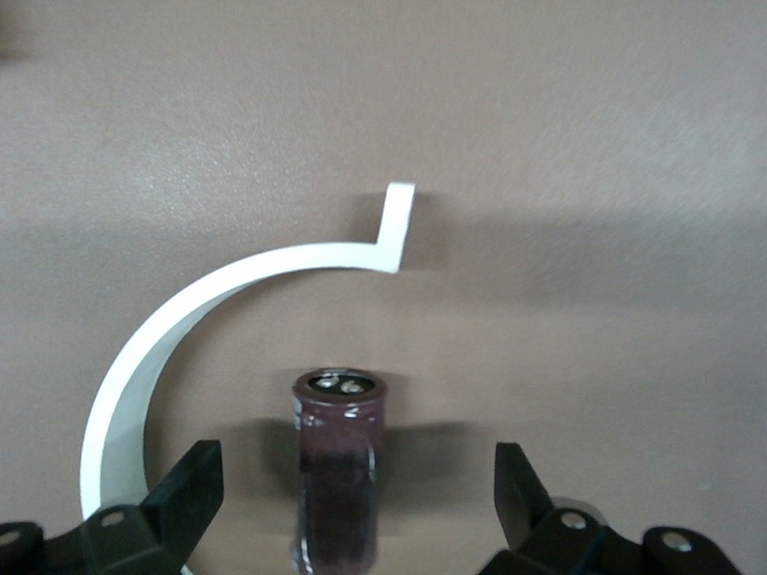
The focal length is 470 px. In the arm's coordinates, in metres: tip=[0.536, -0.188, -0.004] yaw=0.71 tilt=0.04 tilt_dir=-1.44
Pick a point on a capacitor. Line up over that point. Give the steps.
Capacitor: at (338, 468)
Spot straight below the gripper: (358, 468)
Error right in the picture: about -0.004 m
Error up in the picture: about 0.014 m
Picture right, in the arm's axes = (cos(yaw), sin(yaw)) = (cos(0.71), sin(0.71)) = (0.758, 0.652)
Picture up, in the arm's axes = (-sin(yaw), cos(yaw)) = (-0.652, 0.758)
Move = error right * picture right + error up * picture up = -0.004 * (0.758, 0.652) + 0.014 * (-0.652, 0.758) = (-0.012, 0.008) m
Target = tip + move = (0.536, -0.188) + (-0.012, 0.008) = (0.524, -0.180) m
Distance to move = sqrt((-0.012)^2 + 0.008^2) = 0.014 m
Lined up to begin with (within 0.02 m)? 0.014 < 0.02, so yes
